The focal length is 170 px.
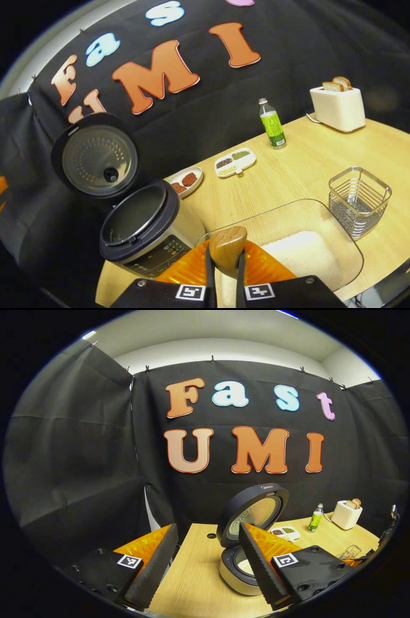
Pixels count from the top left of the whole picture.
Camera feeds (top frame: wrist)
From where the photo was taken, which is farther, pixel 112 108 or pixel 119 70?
pixel 112 108

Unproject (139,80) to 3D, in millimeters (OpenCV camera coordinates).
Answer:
(-328, -408, 695)

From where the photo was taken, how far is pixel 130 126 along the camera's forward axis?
0.797 meters

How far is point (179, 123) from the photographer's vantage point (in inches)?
31.39

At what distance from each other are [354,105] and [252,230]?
522 millimetres

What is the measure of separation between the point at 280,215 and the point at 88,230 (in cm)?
103.9

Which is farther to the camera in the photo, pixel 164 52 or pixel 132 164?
pixel 164 52

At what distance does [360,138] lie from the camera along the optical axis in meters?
0.354

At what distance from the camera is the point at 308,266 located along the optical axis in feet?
0.530

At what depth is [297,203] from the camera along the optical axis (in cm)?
31.0

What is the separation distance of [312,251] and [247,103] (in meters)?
0.733

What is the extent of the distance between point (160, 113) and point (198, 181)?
424mm

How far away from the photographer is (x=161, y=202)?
294 mm

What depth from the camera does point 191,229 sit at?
0.956 feet

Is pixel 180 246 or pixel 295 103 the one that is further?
pixel 295 103

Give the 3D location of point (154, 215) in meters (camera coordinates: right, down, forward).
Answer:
(-0.091, 0.121, 0.265)

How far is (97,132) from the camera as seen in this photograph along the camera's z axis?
0.333m
